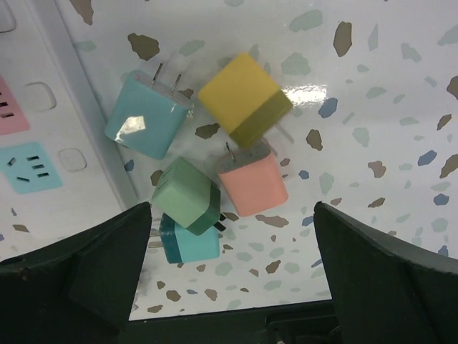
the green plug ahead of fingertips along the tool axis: 3 centimeters
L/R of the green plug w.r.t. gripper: Left
